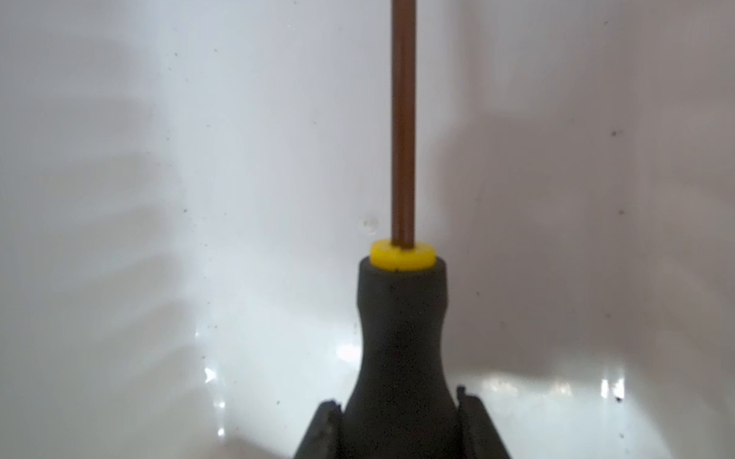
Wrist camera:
Guess how far the point at x=688, y=219 is from the lens. Give it in cm. Format: JSON
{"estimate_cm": 8.2}
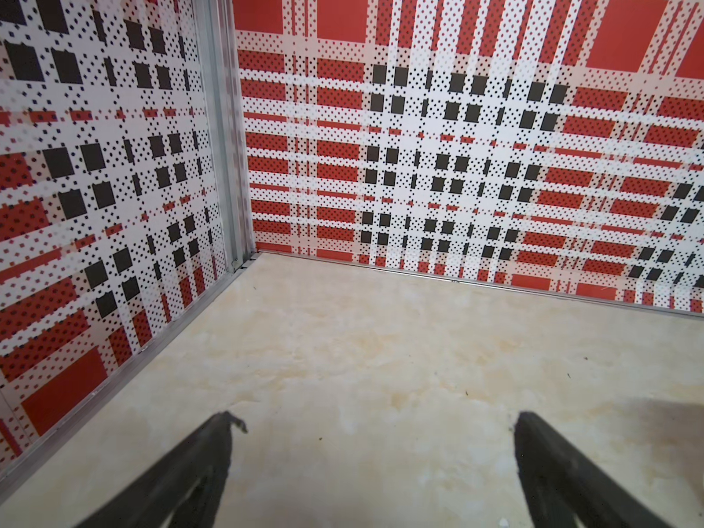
Guess how far the point at x=269, y=312 is from the lens. Give it in cm. Format: JSON
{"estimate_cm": 38.3}
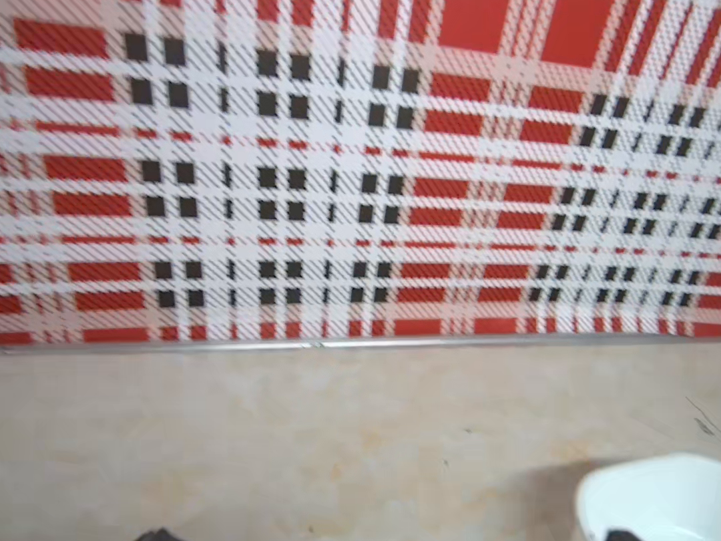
Guess how far the point at x=349, y=534 is from the lens. Give it in cm. Format: JSON
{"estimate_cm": 31.2}
